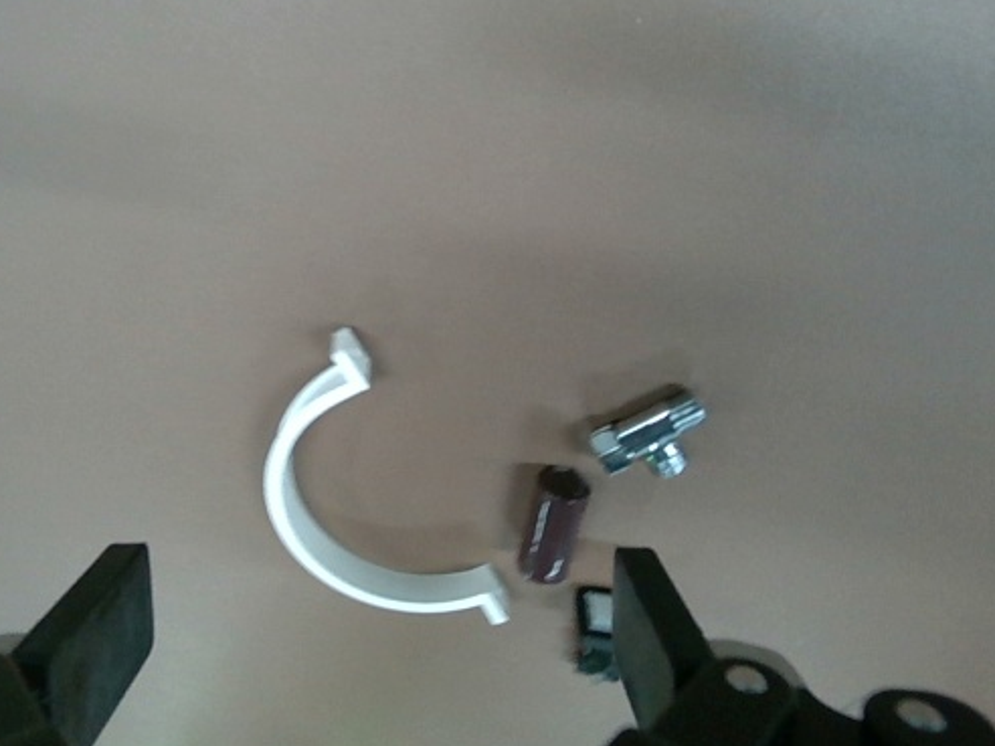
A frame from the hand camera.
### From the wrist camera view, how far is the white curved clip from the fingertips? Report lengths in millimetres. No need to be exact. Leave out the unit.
311

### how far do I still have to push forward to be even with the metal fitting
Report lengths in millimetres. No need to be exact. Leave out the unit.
237

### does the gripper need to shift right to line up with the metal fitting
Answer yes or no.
Yes

